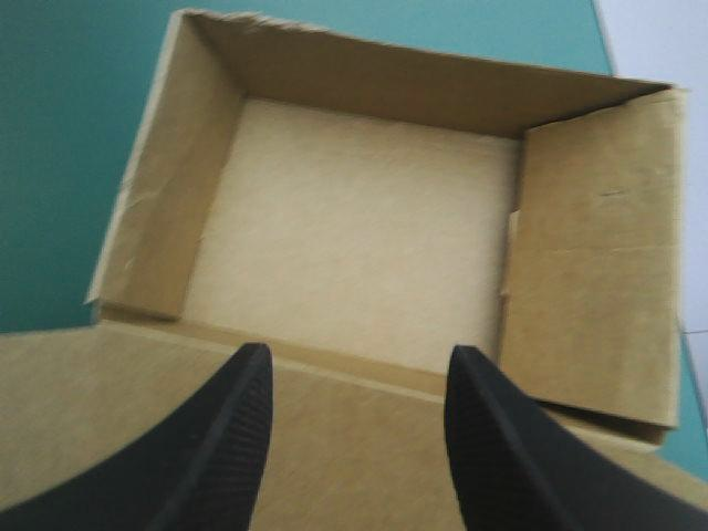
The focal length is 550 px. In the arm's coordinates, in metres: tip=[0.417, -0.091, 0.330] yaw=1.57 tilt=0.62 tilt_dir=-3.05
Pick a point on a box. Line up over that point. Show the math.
Box: pixel (354, 232)
Spot straight below the gripper: (375, 382)
Error right in the picture ≈ -0.016 m
Error up in the picture ≈ 0.103 m
Picture right, in the arm's axes = (cos(yaw), sin(yaw)) = (cos(1.57), sin(1.57)) = (0.001, 1.000)
Picture up, in the arm's axes = (-sin(yaw), cos(yaw)) = (-1.000, 0.001)
Move = error right · picture right + error up · picture up = -0.016 · (0.001, 1.000) + 0.103 · (-1.000, 0.001) = (-0.103, -0.016) m
New position = tip + move = (0.417, -0.091) + (-0.103, -0.016) = (0.314, -0.107) m
Distance to move = √((-0.103)² + (-0.016)²) = 0.104 m
Already lined up (within 0.02 m)? 0.104 ≥ 0.02, so no
